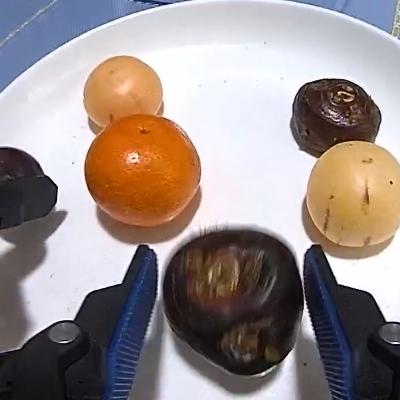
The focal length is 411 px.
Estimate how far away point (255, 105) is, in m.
0.222
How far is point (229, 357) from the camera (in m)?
0.103
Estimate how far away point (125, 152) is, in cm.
15.3
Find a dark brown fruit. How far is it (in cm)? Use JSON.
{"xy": [334, 115], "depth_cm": 18.3}
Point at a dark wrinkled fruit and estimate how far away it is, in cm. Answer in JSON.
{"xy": [232, 300], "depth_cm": 10.6}
